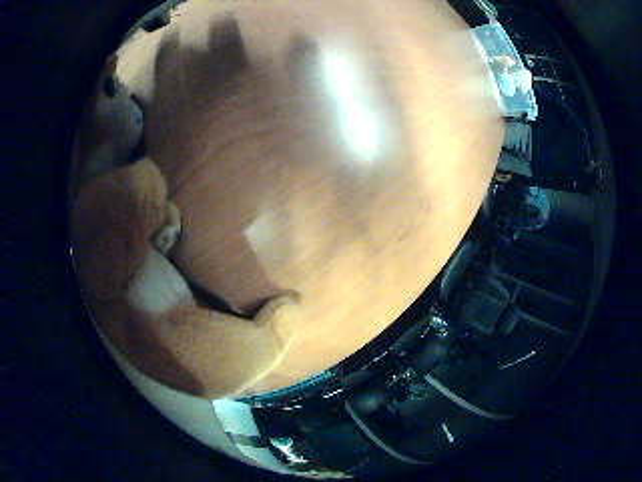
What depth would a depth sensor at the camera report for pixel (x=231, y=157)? The camera is 6.3 cm from pixel (x=231, y=157).
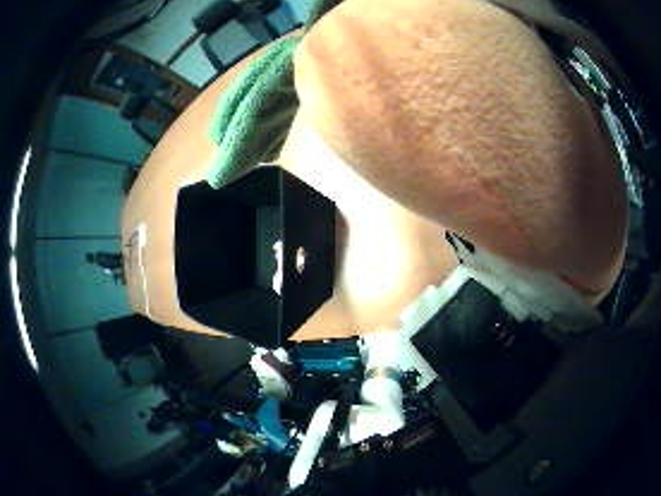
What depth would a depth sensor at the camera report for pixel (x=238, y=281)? The camera is 51.5 cm from pixel (x=238, y=281).
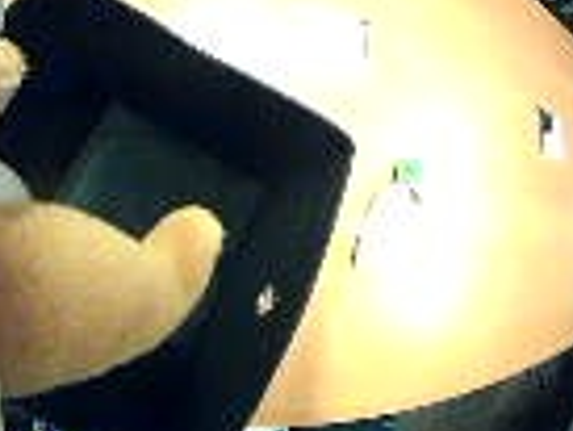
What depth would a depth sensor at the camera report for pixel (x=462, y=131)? The camera is 63.4 cm from pixel (x=462, y=131).
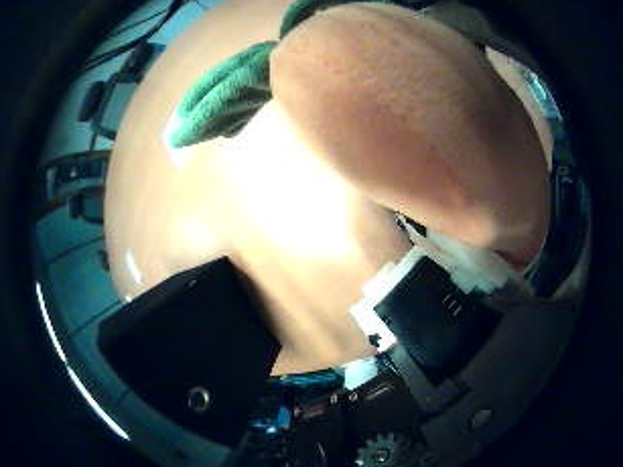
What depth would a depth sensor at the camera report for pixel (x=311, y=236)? The camera is 24.2 cm from pixel (x=311, y=236).
